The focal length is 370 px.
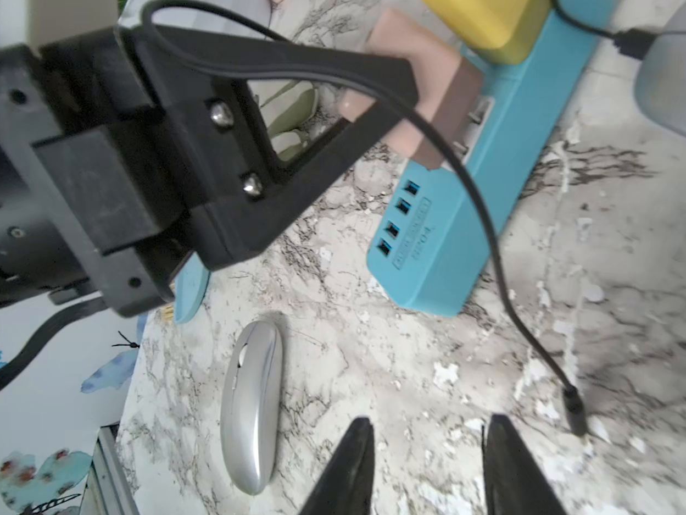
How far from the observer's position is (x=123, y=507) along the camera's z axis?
0.501m

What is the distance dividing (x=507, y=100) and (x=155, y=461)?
490mm

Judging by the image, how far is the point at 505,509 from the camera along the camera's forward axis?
7.5cm

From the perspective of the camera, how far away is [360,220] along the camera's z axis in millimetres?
253

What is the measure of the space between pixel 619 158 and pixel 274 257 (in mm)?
266

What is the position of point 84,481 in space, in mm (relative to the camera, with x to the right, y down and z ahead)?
(-348, 288, 626)

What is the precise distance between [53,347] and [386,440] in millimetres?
536

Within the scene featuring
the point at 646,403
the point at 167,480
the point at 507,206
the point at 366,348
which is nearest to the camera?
the point at 646,403

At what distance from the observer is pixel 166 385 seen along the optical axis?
1.548 feet

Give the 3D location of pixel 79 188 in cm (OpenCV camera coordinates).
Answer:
(-5.5, -1.5, 9.2)

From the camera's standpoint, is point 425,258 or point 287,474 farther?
point 287,474

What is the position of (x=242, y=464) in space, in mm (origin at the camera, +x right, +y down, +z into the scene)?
(-66, 134, 290)

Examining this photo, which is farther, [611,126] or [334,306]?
[334,306]

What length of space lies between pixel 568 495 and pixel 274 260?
25.7cm

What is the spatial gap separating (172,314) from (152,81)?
40.9 cm

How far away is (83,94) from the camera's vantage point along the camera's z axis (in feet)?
0.321

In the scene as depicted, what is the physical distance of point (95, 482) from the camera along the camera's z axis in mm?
595

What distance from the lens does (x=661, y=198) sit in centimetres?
11.7

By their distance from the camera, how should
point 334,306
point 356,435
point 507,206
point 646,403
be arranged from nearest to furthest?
point 356,435 → point 646,403 → point 507,206 → point 334,306

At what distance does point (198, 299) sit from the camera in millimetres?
430

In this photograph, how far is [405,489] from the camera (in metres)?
0.196

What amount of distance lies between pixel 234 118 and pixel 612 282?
0.472ft

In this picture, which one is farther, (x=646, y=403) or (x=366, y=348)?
(x=366, y=348)
